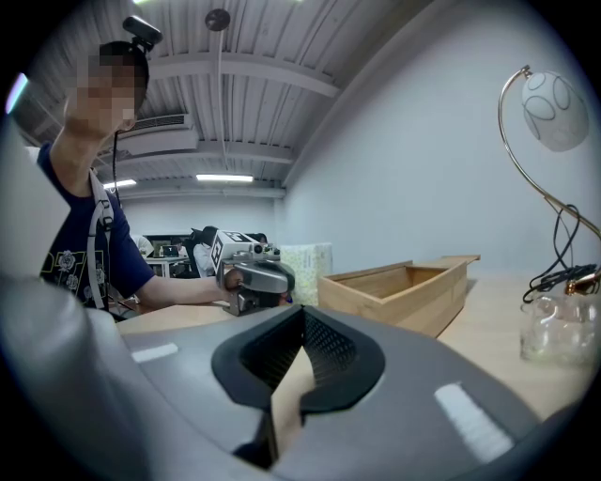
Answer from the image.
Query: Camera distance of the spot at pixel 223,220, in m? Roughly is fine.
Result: 2.51 metres
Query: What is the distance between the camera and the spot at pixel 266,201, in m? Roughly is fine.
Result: 2.84 metres
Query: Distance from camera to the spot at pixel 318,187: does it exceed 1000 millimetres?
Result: Yes
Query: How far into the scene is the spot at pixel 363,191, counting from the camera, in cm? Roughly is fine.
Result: 102 centimetres
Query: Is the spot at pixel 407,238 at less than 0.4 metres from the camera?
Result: No
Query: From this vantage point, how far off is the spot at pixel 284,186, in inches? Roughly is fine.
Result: 102 inches
